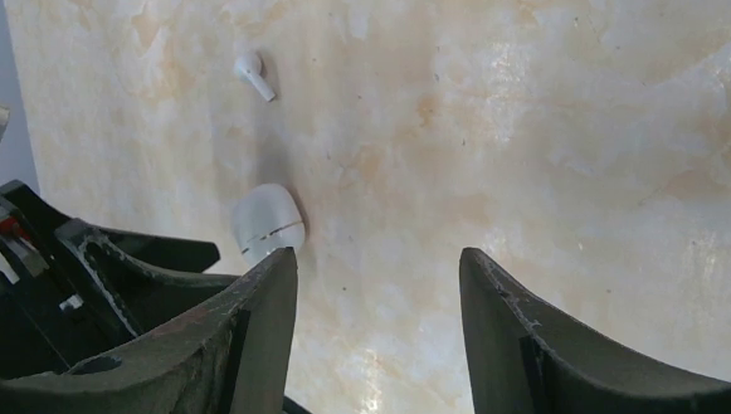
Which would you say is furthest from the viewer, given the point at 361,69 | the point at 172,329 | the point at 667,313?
the point at 361,69

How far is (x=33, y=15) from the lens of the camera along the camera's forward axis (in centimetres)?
55.1

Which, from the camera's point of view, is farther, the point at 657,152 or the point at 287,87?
the point at 287,87

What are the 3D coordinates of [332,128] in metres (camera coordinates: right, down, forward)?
(-0.017, -0.041, 0.286)

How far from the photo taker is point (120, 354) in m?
0.081

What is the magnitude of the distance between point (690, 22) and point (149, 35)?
357mm

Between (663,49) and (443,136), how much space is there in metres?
0.095

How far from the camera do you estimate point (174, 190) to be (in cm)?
42.7

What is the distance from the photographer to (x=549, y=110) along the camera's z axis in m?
0.200

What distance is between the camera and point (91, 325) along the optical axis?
0.797ft

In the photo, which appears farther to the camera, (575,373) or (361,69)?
(361,69)

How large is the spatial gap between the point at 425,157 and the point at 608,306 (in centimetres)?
9.8

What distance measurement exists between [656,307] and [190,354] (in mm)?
171

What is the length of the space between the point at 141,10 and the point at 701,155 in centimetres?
37.7

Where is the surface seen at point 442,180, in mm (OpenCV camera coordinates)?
(35, -12, 244)

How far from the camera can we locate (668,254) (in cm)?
18.3

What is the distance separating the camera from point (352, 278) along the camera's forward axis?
0.303 m

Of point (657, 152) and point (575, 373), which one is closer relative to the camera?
point (575, 373)

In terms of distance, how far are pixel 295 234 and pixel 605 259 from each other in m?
0.180

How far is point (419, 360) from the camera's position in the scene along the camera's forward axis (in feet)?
0.928

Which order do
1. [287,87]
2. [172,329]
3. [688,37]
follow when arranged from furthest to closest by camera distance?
[287,87] → [688,37] → [172,329]

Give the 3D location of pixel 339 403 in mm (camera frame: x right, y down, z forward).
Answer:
(-16, 121, 343)

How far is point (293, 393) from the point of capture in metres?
0.377
